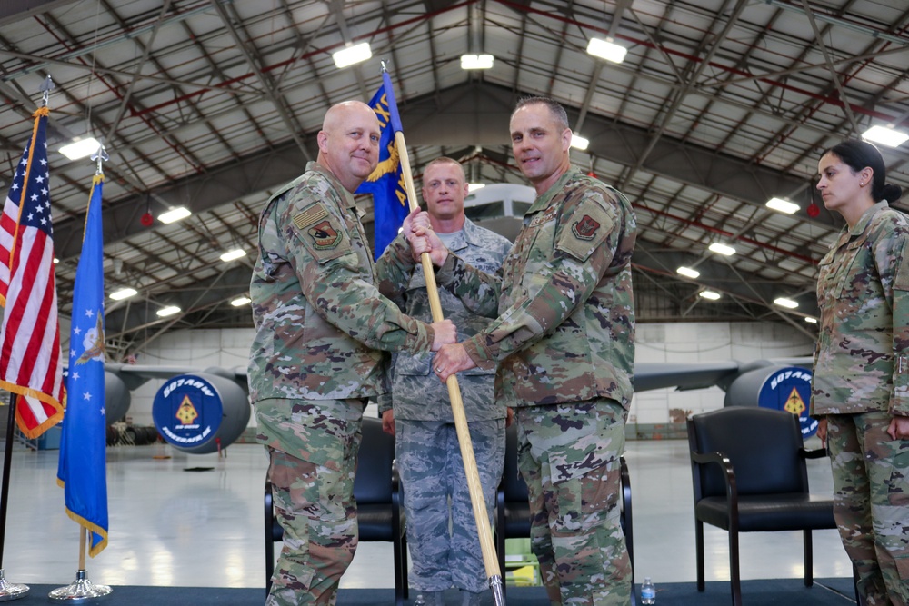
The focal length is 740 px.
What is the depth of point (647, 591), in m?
3.465
